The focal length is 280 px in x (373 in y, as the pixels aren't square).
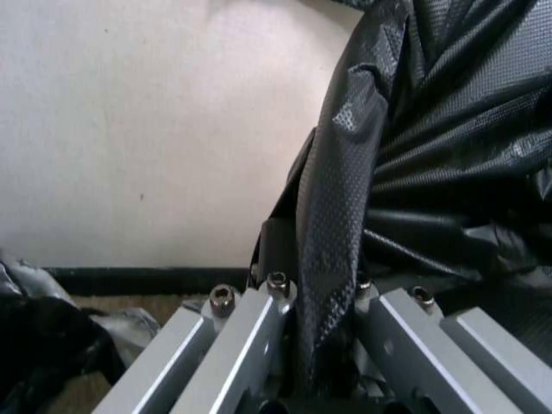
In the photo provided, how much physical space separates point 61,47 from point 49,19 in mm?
18

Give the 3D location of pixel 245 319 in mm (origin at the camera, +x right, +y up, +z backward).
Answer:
(-9, -25, -83)

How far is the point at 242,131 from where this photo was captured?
0.34m

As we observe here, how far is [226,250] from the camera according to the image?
0.46 meters

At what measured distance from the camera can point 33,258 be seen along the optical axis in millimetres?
385

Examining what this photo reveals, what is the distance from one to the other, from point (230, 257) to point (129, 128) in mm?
222

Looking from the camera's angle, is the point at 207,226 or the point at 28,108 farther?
the point at 207,226

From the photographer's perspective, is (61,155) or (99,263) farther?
(99,263)

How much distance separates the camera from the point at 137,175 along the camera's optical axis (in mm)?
345

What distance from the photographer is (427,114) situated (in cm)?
14.2

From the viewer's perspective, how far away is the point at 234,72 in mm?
298

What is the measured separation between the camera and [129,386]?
0.224 feet

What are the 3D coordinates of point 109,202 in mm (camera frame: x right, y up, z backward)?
(-215, 3, -360)

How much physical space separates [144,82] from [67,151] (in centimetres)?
11.3

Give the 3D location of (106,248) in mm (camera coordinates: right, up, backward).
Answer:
(-247, -46, -404)

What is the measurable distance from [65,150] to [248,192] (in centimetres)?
21.6

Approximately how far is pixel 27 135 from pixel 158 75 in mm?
148

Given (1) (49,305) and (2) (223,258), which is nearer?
(1) (49,305)

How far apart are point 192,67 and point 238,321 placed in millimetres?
253

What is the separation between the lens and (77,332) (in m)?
0.30

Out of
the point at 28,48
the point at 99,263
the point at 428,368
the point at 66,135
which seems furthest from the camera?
the point at 99,263

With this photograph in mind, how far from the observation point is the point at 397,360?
8.2cm

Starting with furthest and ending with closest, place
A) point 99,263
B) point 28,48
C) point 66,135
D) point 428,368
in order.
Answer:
point 99,263 → point 66,135 → point 28,48 → point 428,368
